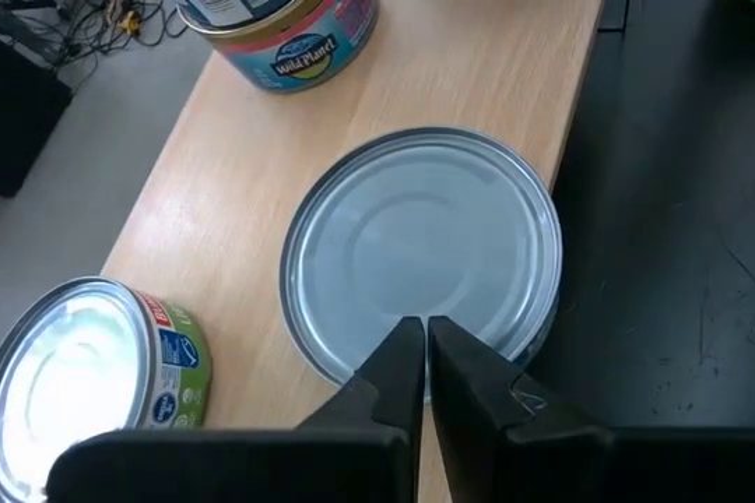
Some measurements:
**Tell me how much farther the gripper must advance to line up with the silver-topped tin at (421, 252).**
3.2 centimetres

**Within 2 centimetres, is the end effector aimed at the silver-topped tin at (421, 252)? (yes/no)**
yes

